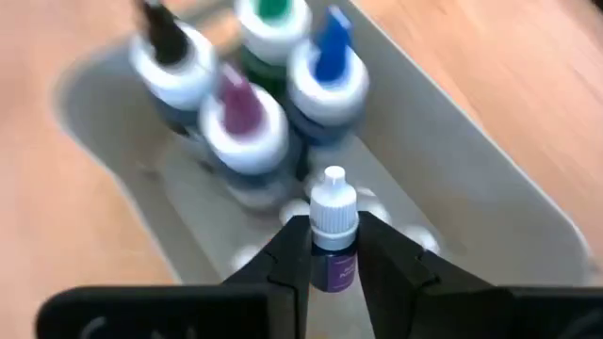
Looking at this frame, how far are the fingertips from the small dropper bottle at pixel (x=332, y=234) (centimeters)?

1.8 cm.

